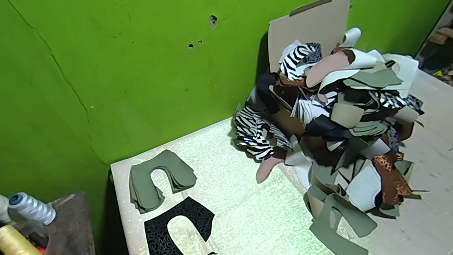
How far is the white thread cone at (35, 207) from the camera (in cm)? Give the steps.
Edge pixels: (8, 203), (56, 213)
True size: about 11.3 cm
Size in the image = sqrt((56 - 8)^2 + (213 - 203)^2) = 49 px
Focal length: about 230 px
Distance from the camera = focal length * true size / size in the image = 230 * 11.3 / 49 = 53.0 cm
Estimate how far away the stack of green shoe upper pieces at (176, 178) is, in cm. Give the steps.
Edge pixels: (130, 201), (189, 165)
True size: about 18.6 cm
Size in the image = sqrt((189 - 130)^2 + (201 - 165)^2) = 69 px
Distance from the camera = focal length * true size / size in the image = 230 * 18.6 / 69 = 62.0 cm
